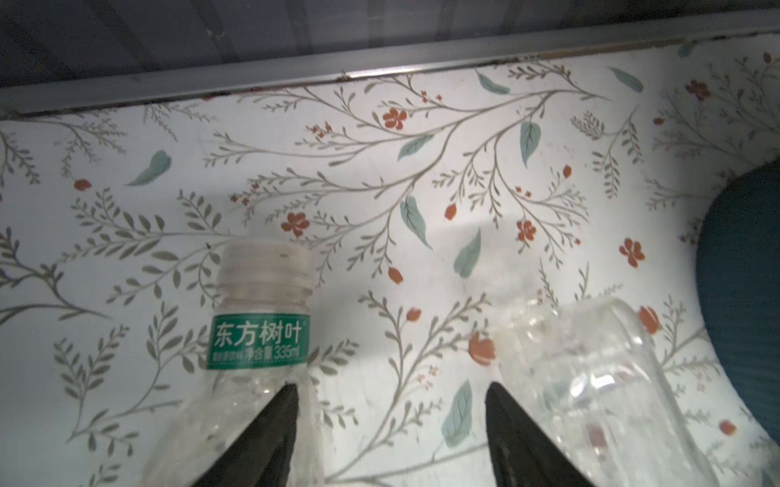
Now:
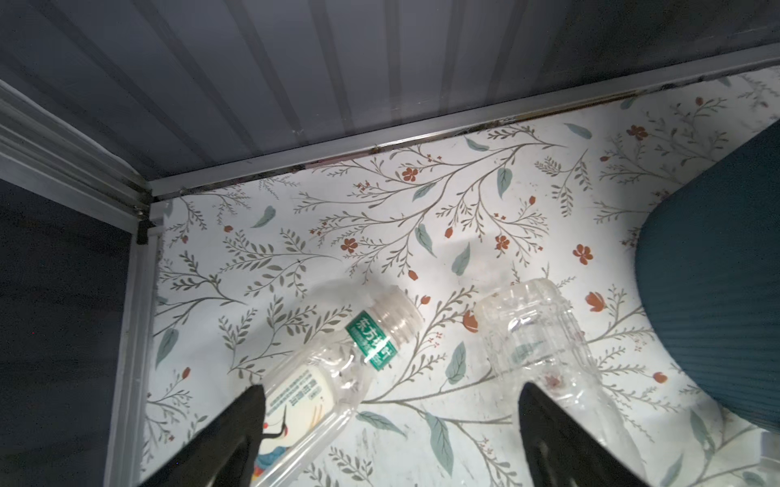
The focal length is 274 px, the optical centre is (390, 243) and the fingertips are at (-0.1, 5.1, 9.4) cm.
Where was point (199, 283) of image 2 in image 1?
[20, 278]
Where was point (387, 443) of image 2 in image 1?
out of view
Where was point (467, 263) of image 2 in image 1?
[476, 260]
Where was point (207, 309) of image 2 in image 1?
[34, 326]
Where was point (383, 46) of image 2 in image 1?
out of view
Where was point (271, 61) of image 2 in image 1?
out of view
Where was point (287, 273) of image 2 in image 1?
[186, 266]
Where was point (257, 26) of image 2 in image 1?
out of view
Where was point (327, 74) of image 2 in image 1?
out of view
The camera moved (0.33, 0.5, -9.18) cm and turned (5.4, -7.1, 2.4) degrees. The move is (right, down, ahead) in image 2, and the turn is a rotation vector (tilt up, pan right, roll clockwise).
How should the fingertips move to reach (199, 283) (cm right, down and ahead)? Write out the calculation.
Same point in image 1: (20, 278)
Lens distortion: small
With the camera's turn undone = (20, 278) rotated by (-5.4, 7.1, -2.4) degrees = (99, 311)
Shift in x = 99 − 199 = -100 px
Pixels from centre = 99 − 390 = -291 px
Depth = (focal length × move right − pixels from centre × move ahead) / shift = (274 × 0.33 − (-291) × (-9.18)) / (-100) = (90.42 − 2671.38) / (-100) = -2580.96 / (-100) = 25.8 cm
Right of the camera ≈ -18.0 cm
Down from the camera ≈ 3.5 cm
From the fingertips = (right, down, depth) − fingertips = (-18.0, 3.5, 25.8) − (-0.1, 5.1, 9.4) = (-17.9, -1.6, 16.4) cm
Would closing now pinch that exact spot? no
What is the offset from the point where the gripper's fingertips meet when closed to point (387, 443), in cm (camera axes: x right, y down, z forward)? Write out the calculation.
Same point in image 1: out of view, so can't triangulate
Depth ≈ 20.8 cm
Right of the camera ≈ -0.2 cm
Down from the camera ≈ 14.2 cm
From the fingertips = (right, down, depth) − fingertips = (-0.2, 14.2, 20.8) − (-0.1, 5.1, 9.4) = (-0.1, 9.1, 11.4) cm
Would closing now pinch that exact spot? no
